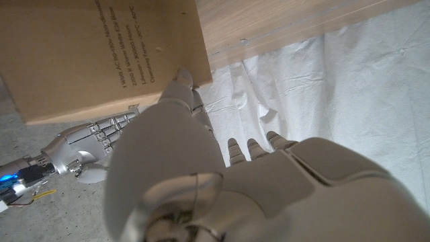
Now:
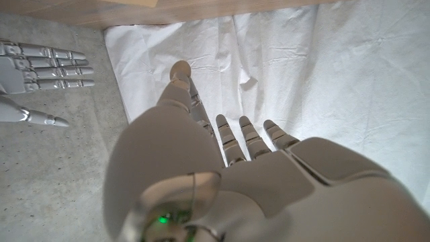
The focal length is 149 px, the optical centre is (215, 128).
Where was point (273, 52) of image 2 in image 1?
[287, 83]
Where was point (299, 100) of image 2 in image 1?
[326, 123]
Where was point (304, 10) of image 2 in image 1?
[310, 40]
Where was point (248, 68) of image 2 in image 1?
[265, 102]
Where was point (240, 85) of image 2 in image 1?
[260, 119]
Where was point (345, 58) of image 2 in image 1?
[367, 74]
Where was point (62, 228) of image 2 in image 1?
out of view
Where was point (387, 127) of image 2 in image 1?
out of view
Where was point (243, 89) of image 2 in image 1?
[264, 122]
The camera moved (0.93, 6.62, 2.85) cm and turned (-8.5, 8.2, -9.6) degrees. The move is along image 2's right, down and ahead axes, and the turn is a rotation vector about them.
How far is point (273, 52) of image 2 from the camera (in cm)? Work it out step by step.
In image 1: (287, 83)
Lens distortion: small, but non-square pixels can throw off triangulation
Depth ≈ 63.9 cm
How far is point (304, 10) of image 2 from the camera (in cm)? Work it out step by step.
In image 1: (310, 40)
Lens distortion: small, but non-square pixels can throw off triangulation
Depth ≈ 55.1 cm
